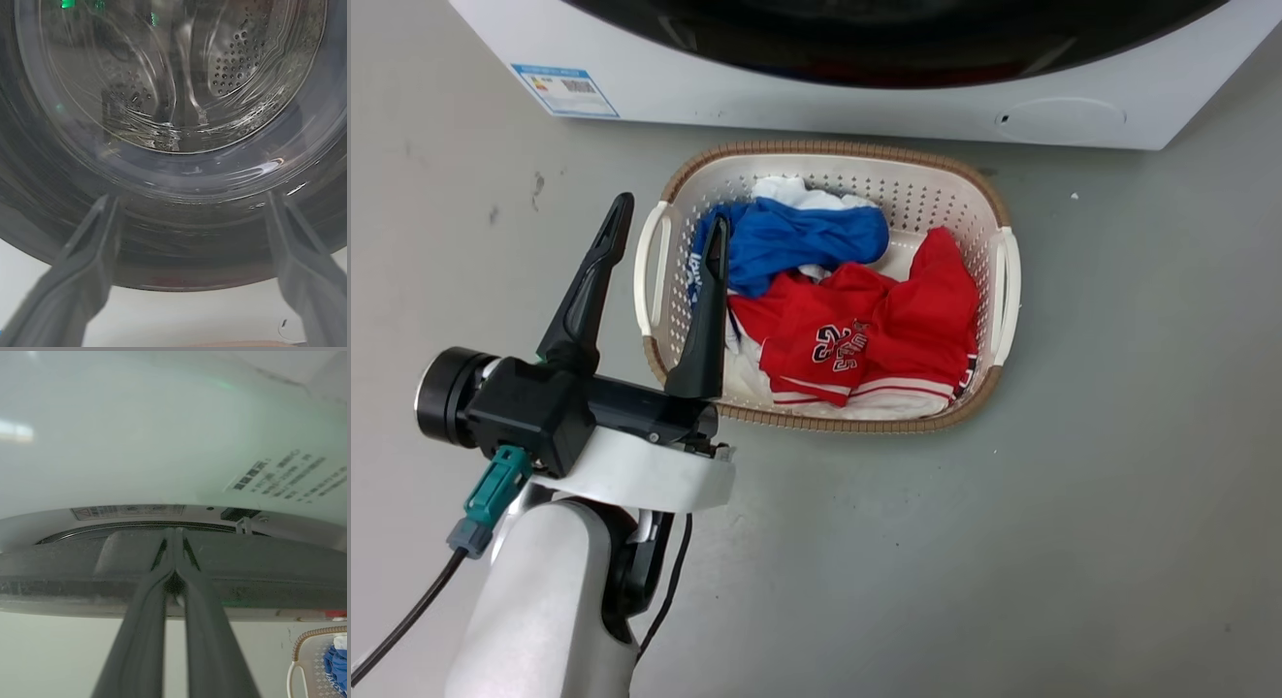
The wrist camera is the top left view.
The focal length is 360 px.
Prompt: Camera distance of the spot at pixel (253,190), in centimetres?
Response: around 37.7 cm

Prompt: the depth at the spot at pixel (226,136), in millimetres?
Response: around 400 mm

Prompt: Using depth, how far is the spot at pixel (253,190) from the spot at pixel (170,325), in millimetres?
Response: around 232 mm

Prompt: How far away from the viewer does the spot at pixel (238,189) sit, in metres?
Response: around 0.383 m

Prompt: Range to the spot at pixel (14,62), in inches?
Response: around 11.8 in

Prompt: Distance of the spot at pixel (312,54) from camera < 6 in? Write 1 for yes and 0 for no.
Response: 0

